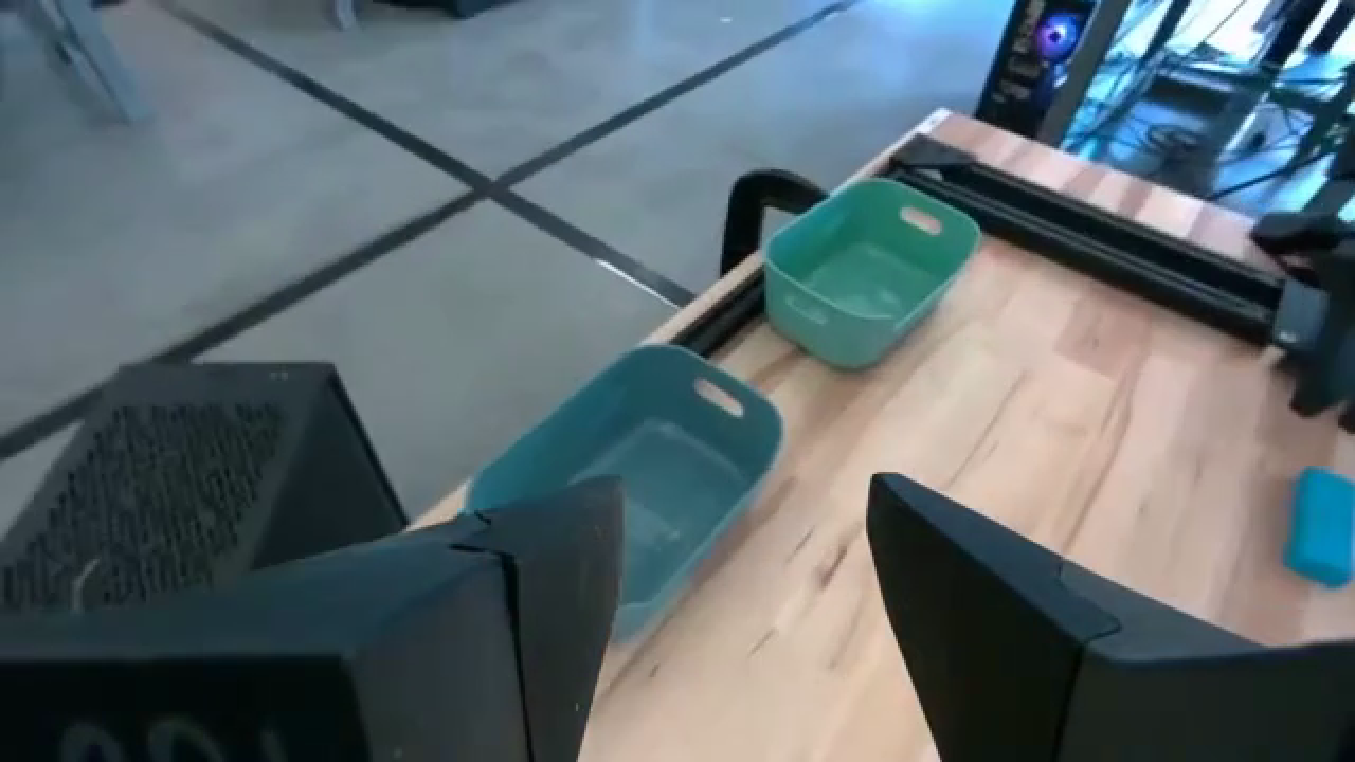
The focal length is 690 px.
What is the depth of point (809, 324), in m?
0.46
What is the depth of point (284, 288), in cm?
178.4
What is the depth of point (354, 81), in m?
2.58
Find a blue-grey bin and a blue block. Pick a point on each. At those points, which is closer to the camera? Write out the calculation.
Blue-grey bin: pixel (642, 430), depth ≈ 42.0 cm
Blue block: pixel (1320, 553), depth ≈ 37.4 cm
Depths: 37.4 < 42.0
Answer: blue block
